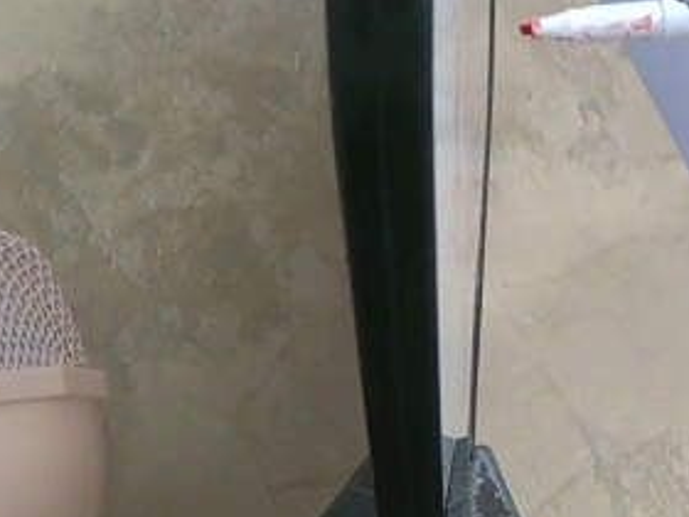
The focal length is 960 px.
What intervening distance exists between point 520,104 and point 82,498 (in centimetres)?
29.5

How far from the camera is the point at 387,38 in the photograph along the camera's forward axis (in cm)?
6.1

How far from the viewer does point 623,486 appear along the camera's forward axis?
0.350 m

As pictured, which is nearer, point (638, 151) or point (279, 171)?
point (279, 171)

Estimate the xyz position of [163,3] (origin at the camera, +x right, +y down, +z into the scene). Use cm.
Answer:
(-5.1, -7.3, 29.2)

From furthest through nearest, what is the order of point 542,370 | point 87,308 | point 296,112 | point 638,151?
1. point 638,151
2. point 542,370
3. point 296,112
4. point 87,308

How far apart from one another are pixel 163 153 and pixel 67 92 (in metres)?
0.028

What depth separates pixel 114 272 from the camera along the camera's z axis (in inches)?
9.51

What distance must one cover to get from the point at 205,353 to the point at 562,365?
158 millimetres

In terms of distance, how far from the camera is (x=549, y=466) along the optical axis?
325mm

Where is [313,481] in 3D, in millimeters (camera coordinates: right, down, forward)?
(-8, 59, 253)

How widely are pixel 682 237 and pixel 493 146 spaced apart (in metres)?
0.151

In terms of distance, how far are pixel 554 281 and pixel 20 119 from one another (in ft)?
0.691

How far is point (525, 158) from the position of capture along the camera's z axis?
1.305 ft

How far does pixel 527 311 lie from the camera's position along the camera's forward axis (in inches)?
13.93

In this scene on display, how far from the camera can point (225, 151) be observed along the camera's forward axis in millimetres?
284

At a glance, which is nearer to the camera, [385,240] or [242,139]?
[385,240]

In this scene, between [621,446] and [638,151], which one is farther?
[638,151]

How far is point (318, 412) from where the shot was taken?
265 mm

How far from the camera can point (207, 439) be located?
0.239 meters

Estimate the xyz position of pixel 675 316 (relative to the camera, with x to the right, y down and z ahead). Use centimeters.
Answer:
(15.6, 2.7, 43.5)

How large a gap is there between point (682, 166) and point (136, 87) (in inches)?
13.55

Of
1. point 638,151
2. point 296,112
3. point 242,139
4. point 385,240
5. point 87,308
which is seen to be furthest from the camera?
point 638,151
